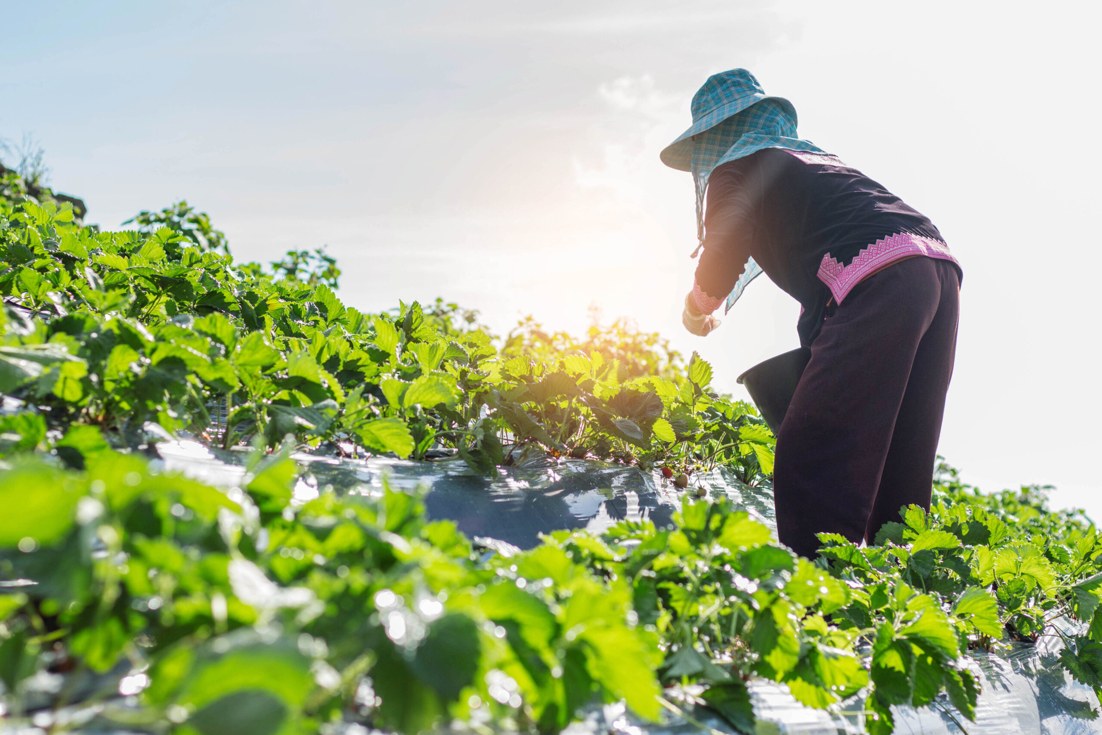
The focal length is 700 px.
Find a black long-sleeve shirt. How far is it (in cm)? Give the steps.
Position in the image: (803, 229)
Opposite edges: (704, 227), (940, 234)
Size in the image = sqrt((940 - 704)**2 + (234 - 227)**2) = 236 px
Actual size ~ 56.9 cm
Distance from the camera = focal length * actual size / size in the image = 700 * 56.9 / 236 = 168.8 cm
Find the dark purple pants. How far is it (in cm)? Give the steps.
Position in the image: (868, 407)
Opposite edges: (809, 554), (928, 259)
Size in the image = sqrt((928 - 809)**2 + (554 - 259)**2) = 318 px
Actual size ~ 66.6 cm
Distance from the camera = focal length * actual size / size in the image = 700 * 66.6 / 318 = 146.6 cm
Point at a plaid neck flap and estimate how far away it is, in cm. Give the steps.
Position in the image: (742, 146)
Opposite edges: (724, 311), (764, 99)
Size in the image = sqrt((764 - 724)**2 + (311 - 99)**2) = 216 px
Actual size ~ 59.9 cm
Distance from the camera = focal length * actual size / size in the image = 700 * 59.9 / 216 = 194.1 cm
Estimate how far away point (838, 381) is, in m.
1.441
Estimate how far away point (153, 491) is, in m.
0.582
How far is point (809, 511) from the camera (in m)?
1.429
